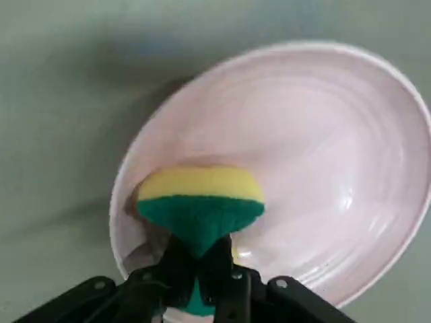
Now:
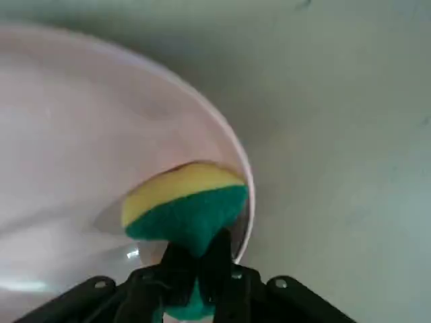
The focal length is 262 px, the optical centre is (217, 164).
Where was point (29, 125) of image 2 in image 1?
[263, 120]
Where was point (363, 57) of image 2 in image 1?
out of view
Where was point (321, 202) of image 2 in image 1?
out of view
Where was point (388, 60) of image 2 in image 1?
out of view
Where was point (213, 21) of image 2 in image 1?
[411, 26]
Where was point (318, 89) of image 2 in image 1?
out of view
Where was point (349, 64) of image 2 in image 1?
out of view
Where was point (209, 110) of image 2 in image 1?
[419, 102]
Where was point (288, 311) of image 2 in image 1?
on the gripper
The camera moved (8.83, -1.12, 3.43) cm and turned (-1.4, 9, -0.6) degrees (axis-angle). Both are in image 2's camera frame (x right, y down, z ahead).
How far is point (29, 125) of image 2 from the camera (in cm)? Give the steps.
Same point in image 1: (263, 120)
Lens distortion: small
Without the rotation = (263, 120) rotated by (1.4, -9, 0.6) degrees = (222, 114)
Shift in x = 222 − 29 = 193 px
Pixels from centre = 222 − 217 = 5 px
Depth = (focal length × move right − pixels from centre × move ahead) ÷ shift = (262 × 8.83 − 5 × 3.43) ÷ 193 = (2313.46 − 17.15) ÷ 193 = 2296.31 ÷ 193 = 11.9 cm
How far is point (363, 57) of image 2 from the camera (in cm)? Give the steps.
Same point in image 1: out of view, so can't triangulate
Estimated depth ≈ 16.1 cm
